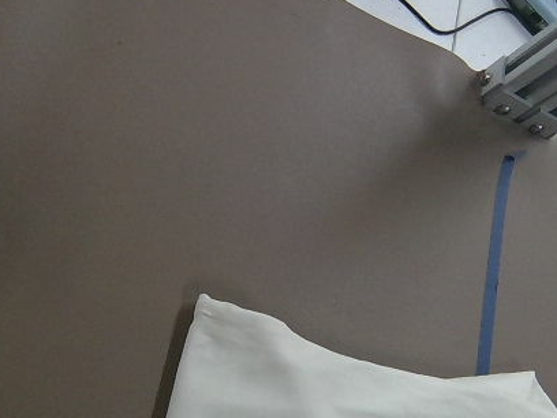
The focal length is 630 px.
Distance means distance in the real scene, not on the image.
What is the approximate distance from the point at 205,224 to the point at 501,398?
21.3 centimetres

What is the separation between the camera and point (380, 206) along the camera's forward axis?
0.402 m

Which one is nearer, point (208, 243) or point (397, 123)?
point (208, 243)

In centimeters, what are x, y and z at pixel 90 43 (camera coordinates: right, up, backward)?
(-10.4, 9.2, -35.8)

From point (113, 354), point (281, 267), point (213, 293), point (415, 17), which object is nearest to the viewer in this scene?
point (113, 354)

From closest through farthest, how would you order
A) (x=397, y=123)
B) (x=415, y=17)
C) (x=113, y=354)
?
(x=113, y=354) < (x=397, y=123) < (x=415, y=17)

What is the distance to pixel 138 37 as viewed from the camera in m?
0.372

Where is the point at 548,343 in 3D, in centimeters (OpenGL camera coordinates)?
(18.0, -9.0, -42.1)

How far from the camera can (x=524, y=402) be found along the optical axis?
0.396 metres

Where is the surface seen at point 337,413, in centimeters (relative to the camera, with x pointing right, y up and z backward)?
(3.2, -11.1, -34.1)

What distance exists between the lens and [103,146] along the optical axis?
33.9cm

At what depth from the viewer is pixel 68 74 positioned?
0.346 meters

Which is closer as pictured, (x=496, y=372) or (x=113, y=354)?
(x=113, y=354)

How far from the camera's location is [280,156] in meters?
0.384

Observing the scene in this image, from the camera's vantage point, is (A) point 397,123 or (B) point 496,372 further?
(A) point 397,123

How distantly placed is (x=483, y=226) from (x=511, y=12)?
35.9 centimetres

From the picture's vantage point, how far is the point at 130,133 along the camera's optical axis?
0.349m

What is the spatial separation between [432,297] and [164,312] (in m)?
0.171

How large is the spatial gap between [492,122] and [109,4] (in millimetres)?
277

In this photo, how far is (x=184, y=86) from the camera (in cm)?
37.3

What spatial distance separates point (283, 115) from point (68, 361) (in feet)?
0.634

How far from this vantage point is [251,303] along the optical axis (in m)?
0.343

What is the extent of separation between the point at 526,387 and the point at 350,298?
135mm
